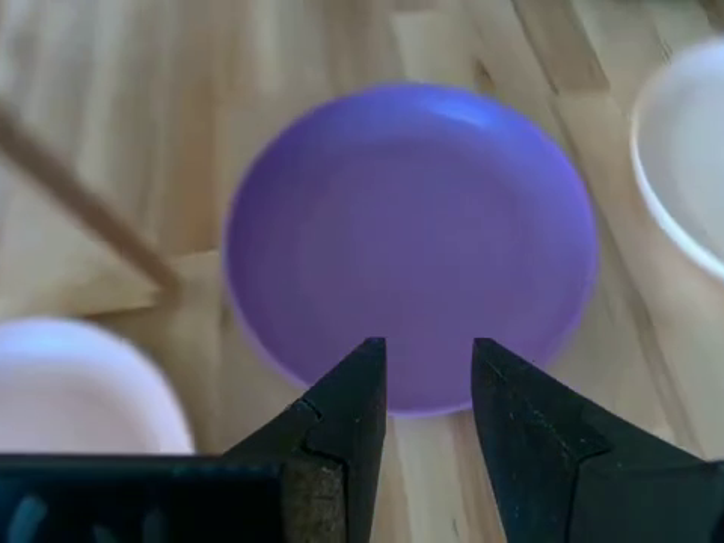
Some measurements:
Projected onto the approach axis, the distance from the fingertips to the purple plate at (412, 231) comes to eighteen centimetres.
